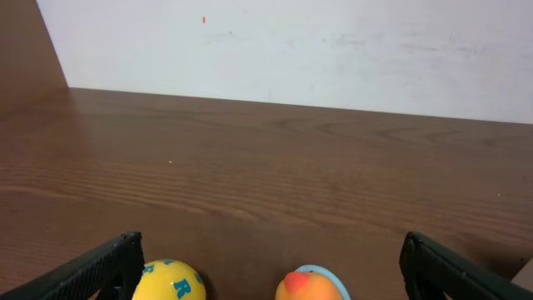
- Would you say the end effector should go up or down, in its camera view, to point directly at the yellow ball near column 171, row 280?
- Down
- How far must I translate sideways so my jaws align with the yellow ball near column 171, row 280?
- 0.067m left
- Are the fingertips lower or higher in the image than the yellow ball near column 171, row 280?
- Higher
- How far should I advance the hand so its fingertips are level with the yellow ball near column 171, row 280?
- 0.058m
